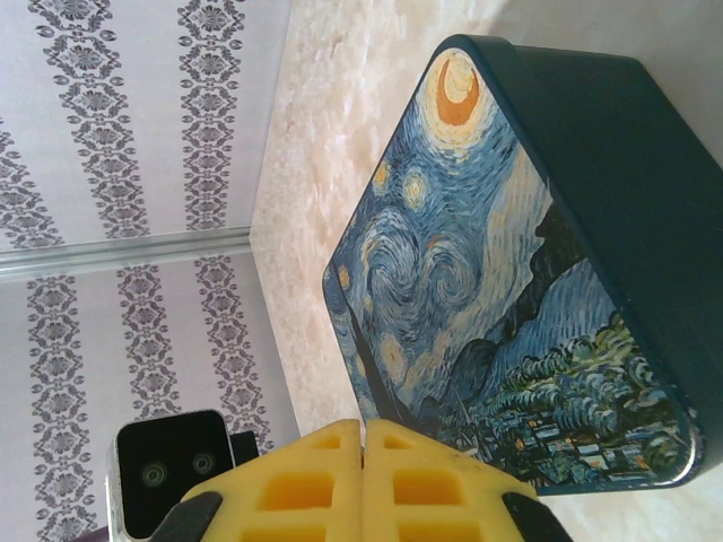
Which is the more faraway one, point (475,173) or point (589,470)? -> Point (475,173).
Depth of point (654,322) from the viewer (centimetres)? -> 9.1 centimetres.
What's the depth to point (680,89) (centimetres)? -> 14.3 centimetres.
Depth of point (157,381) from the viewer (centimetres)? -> 73.6 centimetres.
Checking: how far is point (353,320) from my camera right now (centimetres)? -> 22.9 centimetres.
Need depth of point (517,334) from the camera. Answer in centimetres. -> 12.3 centimetres.
